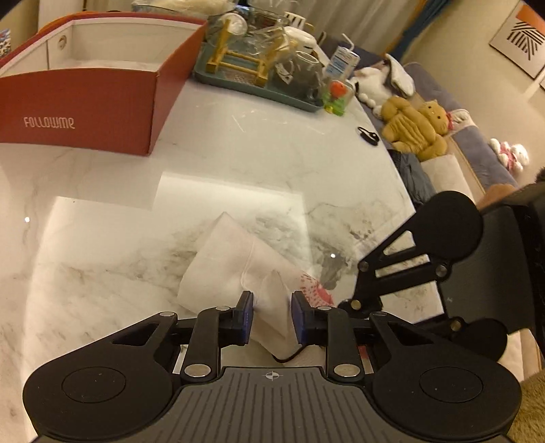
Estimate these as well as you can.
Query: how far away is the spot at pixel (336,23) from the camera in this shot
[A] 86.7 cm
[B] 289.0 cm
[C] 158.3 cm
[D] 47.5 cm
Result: [C]
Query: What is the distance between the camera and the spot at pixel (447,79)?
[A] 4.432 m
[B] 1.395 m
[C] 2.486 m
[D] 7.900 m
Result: [B]
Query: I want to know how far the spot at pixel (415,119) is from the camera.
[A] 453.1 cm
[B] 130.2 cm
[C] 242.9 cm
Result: [B]
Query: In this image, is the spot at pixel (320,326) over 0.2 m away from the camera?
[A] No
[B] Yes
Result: [A]
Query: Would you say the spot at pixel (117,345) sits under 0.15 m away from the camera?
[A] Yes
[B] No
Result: [A]
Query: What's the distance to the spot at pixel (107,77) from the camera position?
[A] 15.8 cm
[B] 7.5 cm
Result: [A]
